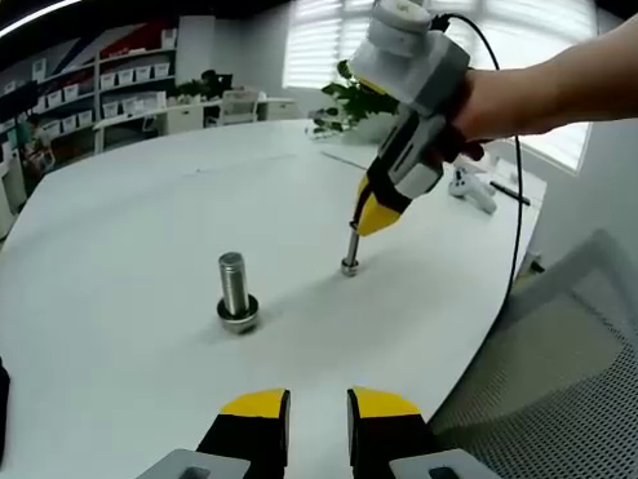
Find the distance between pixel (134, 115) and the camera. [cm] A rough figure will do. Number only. 218
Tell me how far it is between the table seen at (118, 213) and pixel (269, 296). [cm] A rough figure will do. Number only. 33
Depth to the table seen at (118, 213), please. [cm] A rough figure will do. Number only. 37
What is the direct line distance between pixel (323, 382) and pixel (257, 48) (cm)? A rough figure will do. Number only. 519
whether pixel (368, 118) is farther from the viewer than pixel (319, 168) Yes
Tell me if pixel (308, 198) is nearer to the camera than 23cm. No
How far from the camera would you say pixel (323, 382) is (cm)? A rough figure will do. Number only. 18
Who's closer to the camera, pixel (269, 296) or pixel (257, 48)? pixel (269, 296)
